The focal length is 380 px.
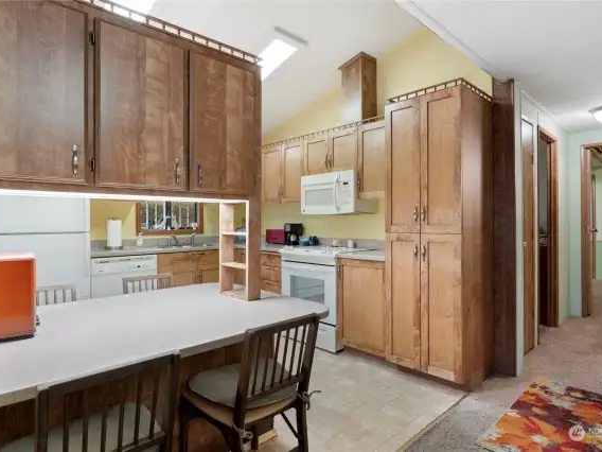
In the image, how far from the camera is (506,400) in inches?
102

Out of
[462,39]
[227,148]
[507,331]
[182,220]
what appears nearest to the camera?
[227,148]

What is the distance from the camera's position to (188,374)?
5.63ft

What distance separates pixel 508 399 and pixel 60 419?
105 inches

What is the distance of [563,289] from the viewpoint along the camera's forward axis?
4430 mm

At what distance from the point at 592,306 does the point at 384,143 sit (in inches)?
159

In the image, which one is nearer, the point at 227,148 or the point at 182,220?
the point at 227,148

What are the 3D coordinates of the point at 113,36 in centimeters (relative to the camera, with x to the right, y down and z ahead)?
(-74, -75, 150)

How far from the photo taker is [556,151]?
415 centimetres

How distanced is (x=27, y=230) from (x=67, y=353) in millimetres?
2672

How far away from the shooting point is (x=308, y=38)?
3.78 metres

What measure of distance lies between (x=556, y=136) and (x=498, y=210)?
188 cm

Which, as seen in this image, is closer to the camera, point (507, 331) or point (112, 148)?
point (112, 148)

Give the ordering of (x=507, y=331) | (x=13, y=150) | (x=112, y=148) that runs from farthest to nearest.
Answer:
1. (x=507, y=331)
2. (x=112, y=148)
3. (x=13, y=150)

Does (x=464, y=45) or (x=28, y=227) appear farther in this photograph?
(x=28, y=227)

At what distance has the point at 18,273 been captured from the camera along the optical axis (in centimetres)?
139

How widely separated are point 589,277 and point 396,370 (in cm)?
322

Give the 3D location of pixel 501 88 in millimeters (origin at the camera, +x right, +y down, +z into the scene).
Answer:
(1626, -1111, 3015)

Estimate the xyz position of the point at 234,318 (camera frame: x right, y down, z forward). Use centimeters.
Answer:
(-29, 41, 167)

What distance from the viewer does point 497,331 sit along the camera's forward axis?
3.07 meters

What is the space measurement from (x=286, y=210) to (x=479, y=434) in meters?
3.58

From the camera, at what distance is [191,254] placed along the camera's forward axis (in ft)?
15.1

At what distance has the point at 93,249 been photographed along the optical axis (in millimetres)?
4306
